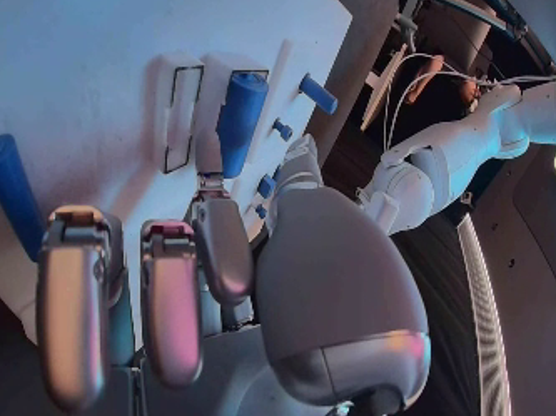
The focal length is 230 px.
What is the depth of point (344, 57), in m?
0.326
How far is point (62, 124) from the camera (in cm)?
7.4
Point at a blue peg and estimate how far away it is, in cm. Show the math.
Pixel: (242, 121)
Endpoints: (218, 116), (254, 126)
Size in the image = sqrt((254 - 218)^2 + (126 - 116)^2) = 37 px
Actual size: about 2.3 cm
Distance = focal length * actual size / size in the image = 230 * 2.3 / 37 = 14.3 cm
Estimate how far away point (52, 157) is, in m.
0.076
